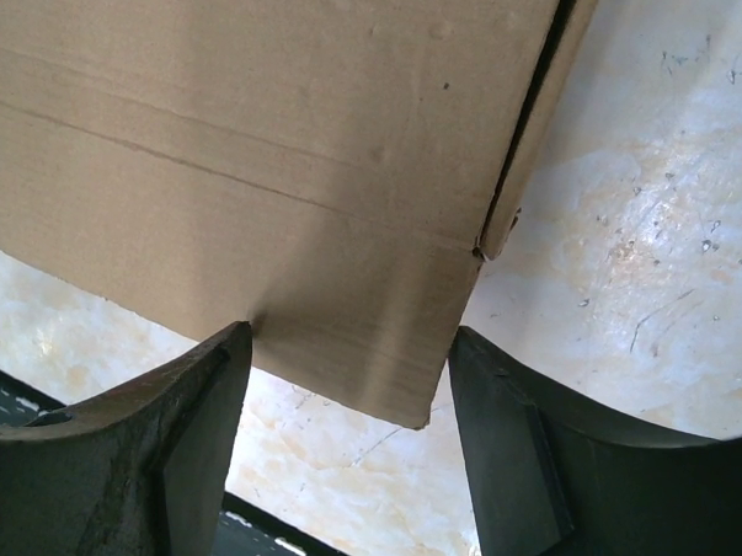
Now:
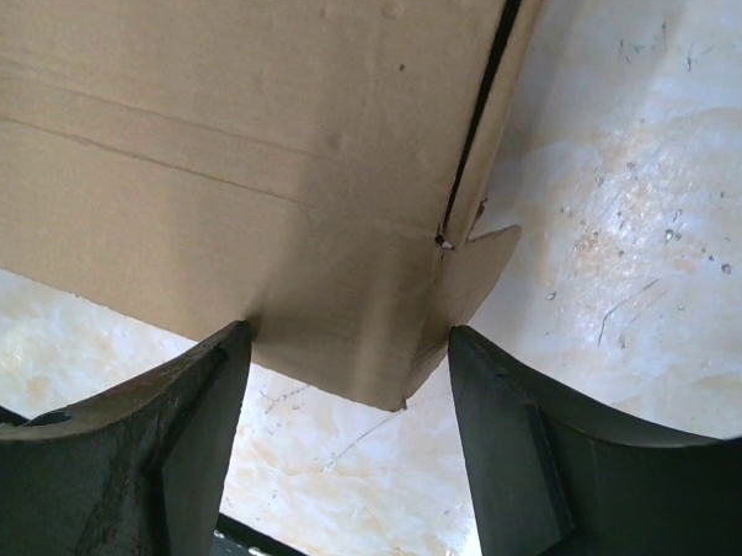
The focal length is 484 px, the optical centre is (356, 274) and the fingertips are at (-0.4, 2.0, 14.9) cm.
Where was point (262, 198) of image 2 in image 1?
[303, 207]
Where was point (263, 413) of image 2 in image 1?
[294, 408]
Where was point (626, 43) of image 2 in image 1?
[670, 55]
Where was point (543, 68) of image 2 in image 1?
[582, 78]
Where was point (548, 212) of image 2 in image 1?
[583, 220]
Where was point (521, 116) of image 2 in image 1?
[558, 127]
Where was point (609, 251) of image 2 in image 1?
[645, 260]
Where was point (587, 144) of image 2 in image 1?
[625, 154]
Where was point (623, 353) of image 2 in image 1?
[655, 361]
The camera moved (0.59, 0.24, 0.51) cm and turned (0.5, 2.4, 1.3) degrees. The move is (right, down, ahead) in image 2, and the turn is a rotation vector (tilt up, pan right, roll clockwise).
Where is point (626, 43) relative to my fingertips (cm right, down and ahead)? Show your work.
In image 1: (670, 55)
Lens distortion: small
Without the rotation = (670, 55) rotated by (-0.5, -2.4, -1.3) degrees = (636, 59)
Parallax in y = 59 − 43 = 16 px
Pixels from centre = 59 − 274 = -215 px
Depth = (focal length × move down − pixels from centre × move ahead) ÷ parallax = (484 × 0.24 − (-215) × 0.51) ÷ 16 = (116.16 − (-109.65)) ÷ 16 = 225.81 ÷ 16 = 14.1 cm
Right of the camera ≈ 8.0 cm
Down from the camera ≈ -6.8 cm
From the fingertips = (right, down, depth) − fingertips = (8.0, -6.8, 14.1) − (-0.4, 2.0, 14.9) = (8.4, -8.8, -0.8) cm
Between the fingers? no
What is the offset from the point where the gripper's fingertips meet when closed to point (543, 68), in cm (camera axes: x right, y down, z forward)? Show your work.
In image 1: (582, 78)
Lens distortion: small
Without the rotation = (582, 78) rotated by (-0.5, -2.4, -1.3) degrees = (553, 82)
Parallax in y = 82 − 68 = 14 px
Pixels from centre = 82 − 274 = -192 px
Depth = (focal length × move down − pixels from centre × move ahead) ÷ parallax = (484 × 0.24 − (-192) × 0.51) ÷ 14 = (116.16 − (-97.92)) ÷ 14 = 214.08 ÷ 14 = 15.3 cm
Right of the camera = (x − centre x) × depth ÷ focal length = (543 − 356) × 15.3 ÷ 484 = 5.9 cm
Down from the camera = (y − centre y) × depth ÷ focal length = (68 − 274) × 15.3 ÷ 484 = -6.5 cm
From the fingertips = (right, down, depth) − fingertips = (5.9, -6.5, 15.3) − (-0.4, 2.0, 14.9) = (6.3, -8.5, 0.4) cm
Between the fingers? no
